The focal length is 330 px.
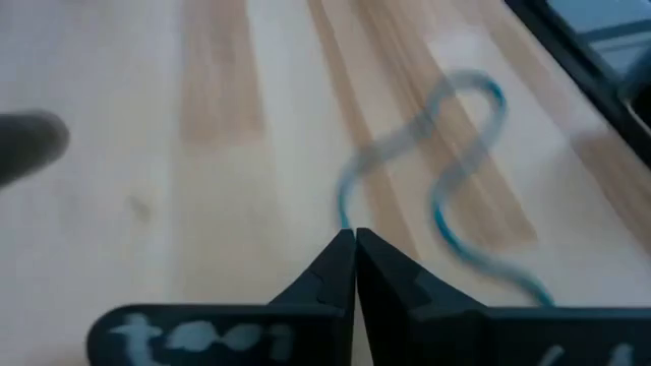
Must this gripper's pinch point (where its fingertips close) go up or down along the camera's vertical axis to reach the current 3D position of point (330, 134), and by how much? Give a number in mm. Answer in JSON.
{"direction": "up", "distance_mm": 42}

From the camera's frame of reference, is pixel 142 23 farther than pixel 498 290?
Yes

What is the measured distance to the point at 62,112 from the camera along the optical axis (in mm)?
163

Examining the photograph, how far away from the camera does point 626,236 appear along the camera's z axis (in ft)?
0.387

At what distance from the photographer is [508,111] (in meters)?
0.149

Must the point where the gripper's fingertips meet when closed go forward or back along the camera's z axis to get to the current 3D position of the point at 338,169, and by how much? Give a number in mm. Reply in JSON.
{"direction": "forward", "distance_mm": 29}

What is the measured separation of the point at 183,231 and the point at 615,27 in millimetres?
238

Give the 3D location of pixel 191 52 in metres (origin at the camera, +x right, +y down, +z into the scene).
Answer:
(-0.075, -0.074, 0.181)

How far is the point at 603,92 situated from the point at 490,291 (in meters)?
0.112

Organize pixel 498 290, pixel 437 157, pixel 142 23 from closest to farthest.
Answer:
1. pixel 498 290
2. pixel 437 157
3. pixel 142 23

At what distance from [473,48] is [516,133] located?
58mm

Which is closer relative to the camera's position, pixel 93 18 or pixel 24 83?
pixel 24 83

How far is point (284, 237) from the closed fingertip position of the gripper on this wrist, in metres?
0.030

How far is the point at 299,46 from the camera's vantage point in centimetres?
17.9

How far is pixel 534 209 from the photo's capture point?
0.125 meters

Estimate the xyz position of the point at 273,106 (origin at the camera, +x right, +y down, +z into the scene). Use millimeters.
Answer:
(-26, -38, 158)

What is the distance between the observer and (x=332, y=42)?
180mm

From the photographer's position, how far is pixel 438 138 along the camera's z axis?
0.144m

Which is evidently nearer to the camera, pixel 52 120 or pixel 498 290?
pixel 498 290

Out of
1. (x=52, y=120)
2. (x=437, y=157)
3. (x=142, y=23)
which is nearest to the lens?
(x=437, y=157)

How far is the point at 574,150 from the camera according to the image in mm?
137

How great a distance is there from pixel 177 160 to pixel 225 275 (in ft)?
0.193

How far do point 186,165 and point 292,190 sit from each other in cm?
4.9

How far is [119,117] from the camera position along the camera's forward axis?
0.522ft

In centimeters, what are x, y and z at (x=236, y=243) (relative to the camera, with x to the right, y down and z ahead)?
(-3.4, 2.2, 12.4)

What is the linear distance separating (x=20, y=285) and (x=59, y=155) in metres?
0.059

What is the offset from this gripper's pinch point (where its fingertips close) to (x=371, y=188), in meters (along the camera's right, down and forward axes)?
(0.008, -0.018, 0.023)
